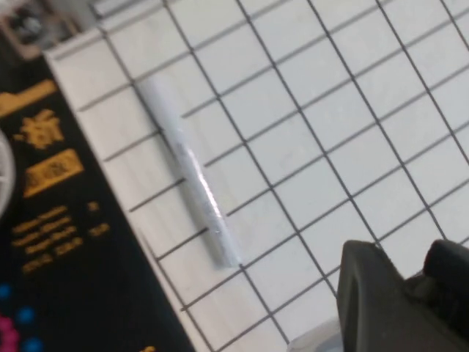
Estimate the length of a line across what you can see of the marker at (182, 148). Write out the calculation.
Physical size ≈ 14.4 cm
Edges: (151, 77), (233, 266)
Apparent size = √((233 - 151)² + (266 - 77)²) = 206 px
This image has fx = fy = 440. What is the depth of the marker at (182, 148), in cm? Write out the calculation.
Distance from the camera = focal length × physical size / apparent size = 440 × 14.4 / 206 = 30.8 cm
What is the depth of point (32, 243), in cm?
26.2
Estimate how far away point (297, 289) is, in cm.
32.3
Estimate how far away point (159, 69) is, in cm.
31.3
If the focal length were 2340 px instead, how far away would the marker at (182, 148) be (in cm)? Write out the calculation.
Distance from the camera = focal length × physical size / apparent size = 2340 × 14.4 / 206 = 163.6 cm
